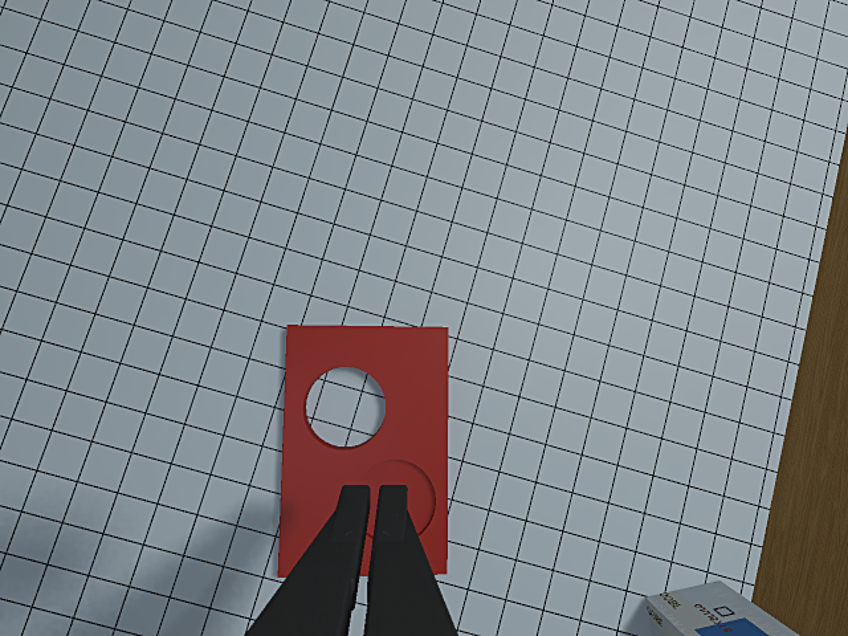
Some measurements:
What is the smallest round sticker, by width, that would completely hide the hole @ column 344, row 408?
around 42 millimeters
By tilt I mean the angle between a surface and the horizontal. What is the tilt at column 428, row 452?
around 0 degrees
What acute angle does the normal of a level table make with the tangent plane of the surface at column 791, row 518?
around 90 degrees
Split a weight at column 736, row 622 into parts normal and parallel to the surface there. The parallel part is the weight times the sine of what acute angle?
around 90 degrees
